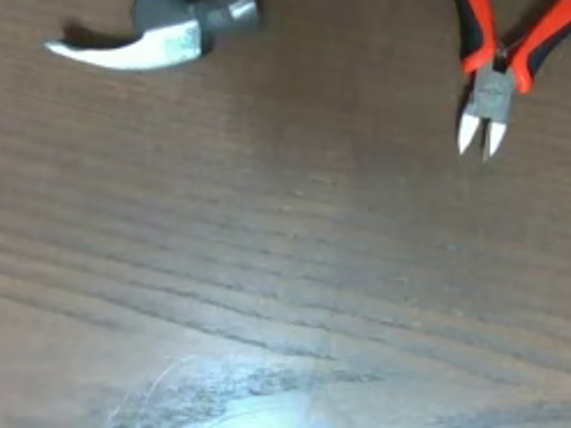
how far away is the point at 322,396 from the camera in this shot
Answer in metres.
0.259 m
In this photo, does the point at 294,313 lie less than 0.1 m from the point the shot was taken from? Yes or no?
no
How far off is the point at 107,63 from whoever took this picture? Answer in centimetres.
25.0 cm
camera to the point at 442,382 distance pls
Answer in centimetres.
25.5 cm
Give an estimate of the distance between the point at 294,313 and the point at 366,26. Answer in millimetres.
99 mm
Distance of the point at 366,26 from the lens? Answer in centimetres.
25.0 cm
